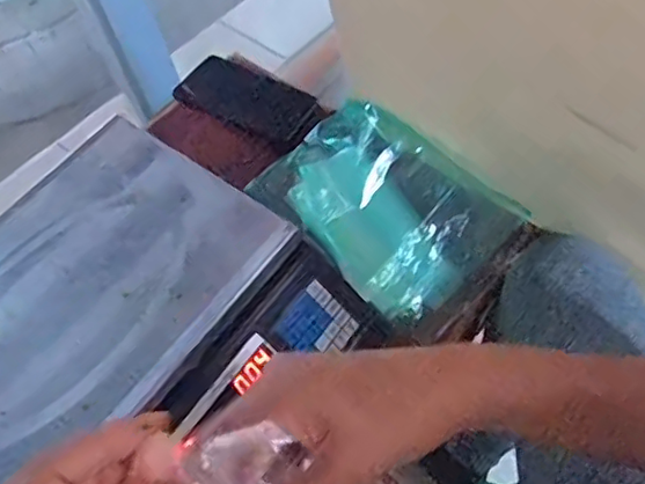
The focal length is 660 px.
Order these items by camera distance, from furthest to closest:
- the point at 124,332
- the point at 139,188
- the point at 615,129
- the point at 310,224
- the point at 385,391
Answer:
the point at 310,224 → the point at 139,188 → the point at 124,332 → the point at 615,129 → the point at 385,391

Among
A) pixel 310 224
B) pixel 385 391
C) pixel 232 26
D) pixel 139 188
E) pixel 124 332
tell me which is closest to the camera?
pixel 385 391

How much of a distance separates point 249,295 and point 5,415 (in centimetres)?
19.6

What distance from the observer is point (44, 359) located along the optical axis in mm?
538

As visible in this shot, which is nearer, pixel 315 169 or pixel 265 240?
pixel 265 240

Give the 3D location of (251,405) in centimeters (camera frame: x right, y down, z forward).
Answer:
(-2.9, 6.9, 28.7)

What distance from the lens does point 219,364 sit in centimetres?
54.2

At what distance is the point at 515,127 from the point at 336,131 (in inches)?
8.87

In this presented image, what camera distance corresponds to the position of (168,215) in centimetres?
58.3

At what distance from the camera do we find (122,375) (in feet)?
1.711

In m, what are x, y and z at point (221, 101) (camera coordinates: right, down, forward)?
(-0.123, -0.173, 0.819)

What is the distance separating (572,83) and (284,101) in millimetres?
401

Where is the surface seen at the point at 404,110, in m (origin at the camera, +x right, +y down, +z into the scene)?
(0.082, -0.131, 0.646)

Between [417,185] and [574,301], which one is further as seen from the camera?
[417,185]

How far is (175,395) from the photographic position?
522mm

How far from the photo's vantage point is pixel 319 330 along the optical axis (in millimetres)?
586

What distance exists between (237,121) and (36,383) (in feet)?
1.323

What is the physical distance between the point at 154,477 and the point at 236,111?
24.36 inches

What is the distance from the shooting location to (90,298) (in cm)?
55.8

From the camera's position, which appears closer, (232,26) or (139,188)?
(139,188)

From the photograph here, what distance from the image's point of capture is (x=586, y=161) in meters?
0.531

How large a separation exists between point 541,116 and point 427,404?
1.015 feet

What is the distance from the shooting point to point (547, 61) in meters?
0.474
